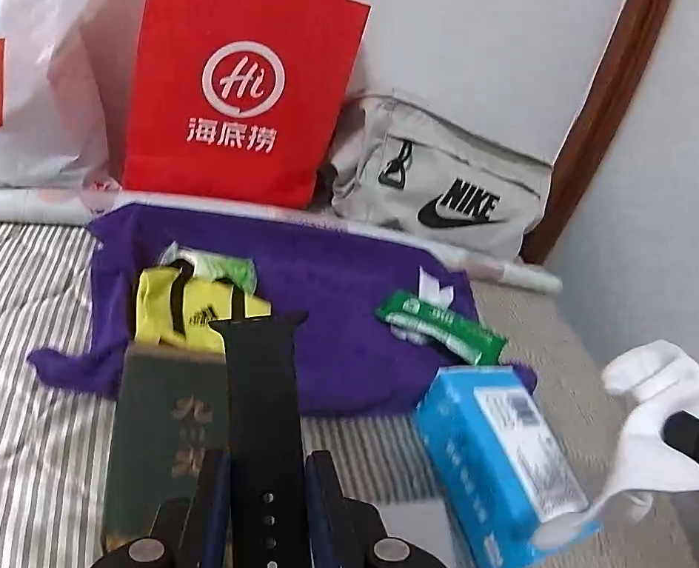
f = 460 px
[request] Find the real distance, not the image one, between the yellow pouch at x=192, y=315 and the green packet at x=444, y=326. Measure in cm.
[reply] 23.0
[request] Depth estimate for the purple towel at x=333, y=293, please. Measure in cm.
[reply] 44.7
[request] How far back from the lens is the yellow pouch at x=192, y=315? Measure in cm.
[reply] 30.8
[request] What's the distance to the black watch strap at x=270, y=426 from the camera position? Measure in cm.
[reply] 12.3
[request] How far does the camera sit from the green packet at x=444, y=326? Measure in cm.
[reply] 42.0
[request] What depth would a depth sensor at the camera report for the blue tissue box at x=496, y=463? Measure in cm.
[reply] 27.3
[request] What depth does the camera see the dark green box at x=163, y=426 at? Measure in cm.
[reply] 20.0
[request] ok so the point at x=155, y=27 and the point at x=455, y=151, which one is further away from the camera in this shot
[reply] point at x=455, y=151
